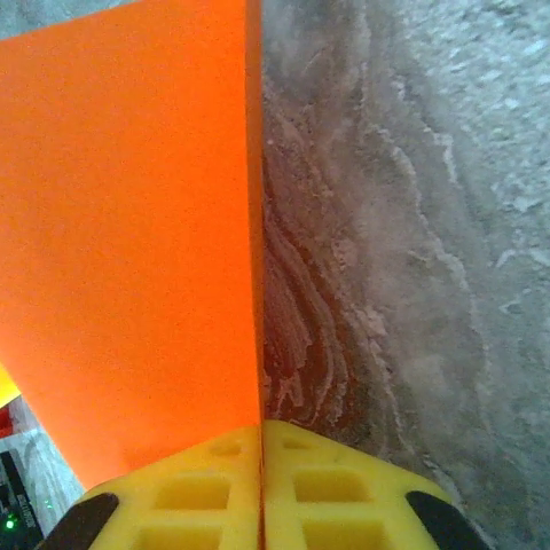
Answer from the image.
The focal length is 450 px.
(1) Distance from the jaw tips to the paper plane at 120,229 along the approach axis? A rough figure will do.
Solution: 3 cm
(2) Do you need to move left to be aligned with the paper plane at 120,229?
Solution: yes
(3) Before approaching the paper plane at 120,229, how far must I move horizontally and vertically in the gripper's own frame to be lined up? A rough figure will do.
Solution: left by 3 cm; up by 4 cm
